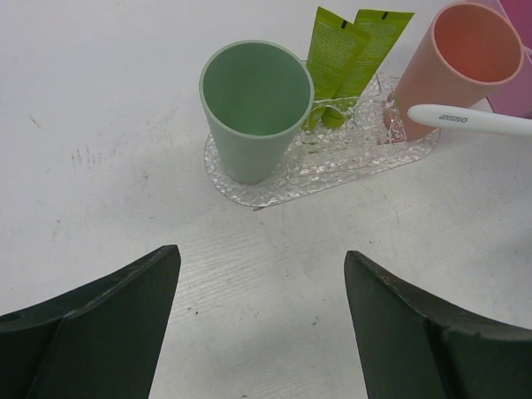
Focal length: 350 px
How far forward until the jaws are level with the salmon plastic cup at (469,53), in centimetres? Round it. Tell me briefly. 27cm forward.
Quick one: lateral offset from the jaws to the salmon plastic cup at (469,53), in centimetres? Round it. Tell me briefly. Just about 20cm to the right.
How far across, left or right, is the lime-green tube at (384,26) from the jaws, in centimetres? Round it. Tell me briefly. 9cm to the right, approximately.
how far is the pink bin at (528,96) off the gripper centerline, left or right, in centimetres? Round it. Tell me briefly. 30cm to the right, more or less.
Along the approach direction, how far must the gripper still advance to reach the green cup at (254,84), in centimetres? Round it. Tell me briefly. Still 21cm.
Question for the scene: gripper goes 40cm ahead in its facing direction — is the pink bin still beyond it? No.
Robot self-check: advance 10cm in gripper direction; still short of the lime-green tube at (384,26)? Yes.
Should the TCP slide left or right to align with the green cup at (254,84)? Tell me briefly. Confirmed: left.
